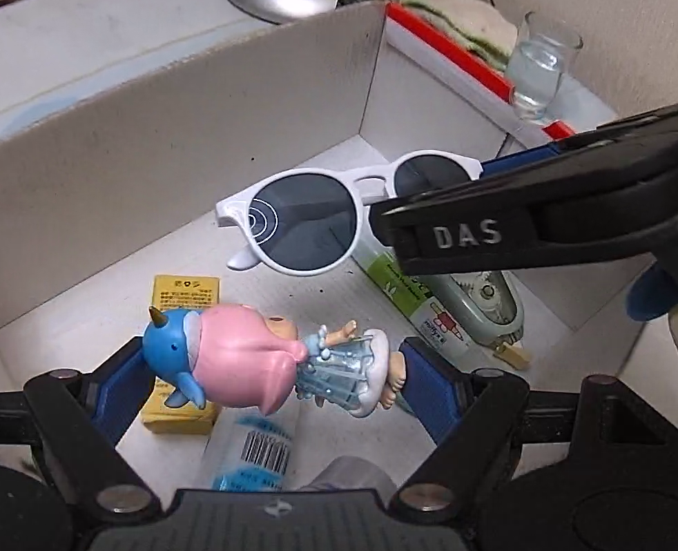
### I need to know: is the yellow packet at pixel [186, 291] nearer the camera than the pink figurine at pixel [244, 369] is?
no

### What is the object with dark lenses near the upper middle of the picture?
White-framed sunglasses

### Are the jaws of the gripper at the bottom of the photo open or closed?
The gripper's jaws are open, with a wide gap between them.

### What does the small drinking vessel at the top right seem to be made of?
It seems to be made of clear glass or clear plastic.

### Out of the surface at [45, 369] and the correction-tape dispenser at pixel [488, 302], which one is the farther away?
correction-tape dispenser at pixel [488, 302]

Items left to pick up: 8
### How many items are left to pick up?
There are 8 items left to pick up.

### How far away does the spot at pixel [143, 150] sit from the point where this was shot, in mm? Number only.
224

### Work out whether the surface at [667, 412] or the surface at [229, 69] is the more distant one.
surface at [667, 412]

